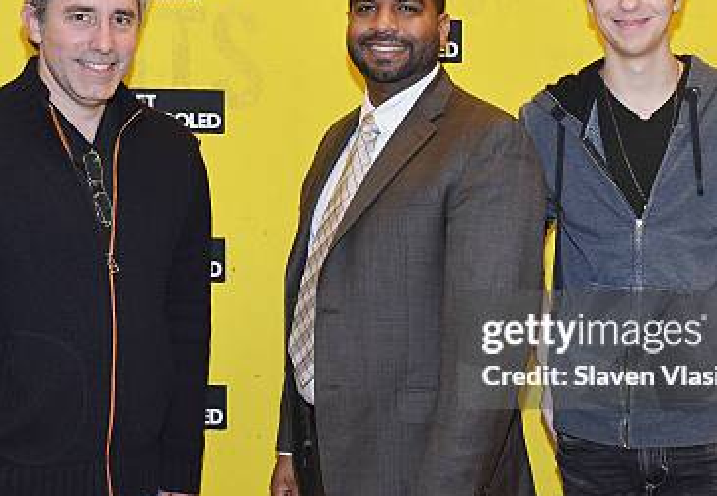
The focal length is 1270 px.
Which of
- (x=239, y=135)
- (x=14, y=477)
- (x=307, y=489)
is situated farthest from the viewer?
(x=239, y=135)

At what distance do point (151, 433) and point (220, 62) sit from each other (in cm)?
138

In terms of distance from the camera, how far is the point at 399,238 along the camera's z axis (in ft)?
7.18

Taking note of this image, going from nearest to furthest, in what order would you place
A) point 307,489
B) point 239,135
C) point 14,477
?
point 14,477
point 307,489
point 239,135

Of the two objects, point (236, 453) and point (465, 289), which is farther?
point (236, 453)

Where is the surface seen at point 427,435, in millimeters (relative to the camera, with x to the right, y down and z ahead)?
(118, 321, 2182)

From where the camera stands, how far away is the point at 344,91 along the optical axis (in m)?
3.29

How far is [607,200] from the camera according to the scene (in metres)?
2.26

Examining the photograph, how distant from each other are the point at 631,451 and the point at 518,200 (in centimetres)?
49

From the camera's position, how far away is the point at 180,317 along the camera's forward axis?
232 cm

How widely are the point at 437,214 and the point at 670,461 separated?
1.95 ft

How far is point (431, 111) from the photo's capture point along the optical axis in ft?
7.48

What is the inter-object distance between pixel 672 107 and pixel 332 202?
64cm

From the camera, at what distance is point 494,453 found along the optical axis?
7.19 feet

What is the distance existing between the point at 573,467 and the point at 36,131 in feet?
3.65

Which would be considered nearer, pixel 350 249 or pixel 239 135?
pixel 350 249

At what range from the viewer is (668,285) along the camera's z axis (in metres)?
2.24

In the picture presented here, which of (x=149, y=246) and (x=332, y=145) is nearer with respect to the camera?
(x=149, y=246)

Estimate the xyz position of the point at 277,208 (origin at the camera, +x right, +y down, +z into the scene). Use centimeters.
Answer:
(-21, -10, 331)

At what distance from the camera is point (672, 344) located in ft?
7.49

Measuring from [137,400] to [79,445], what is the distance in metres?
0.12

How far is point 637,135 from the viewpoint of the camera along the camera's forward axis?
228 centimetres

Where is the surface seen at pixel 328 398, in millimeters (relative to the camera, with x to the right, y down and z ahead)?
(-52, 262, 2227)
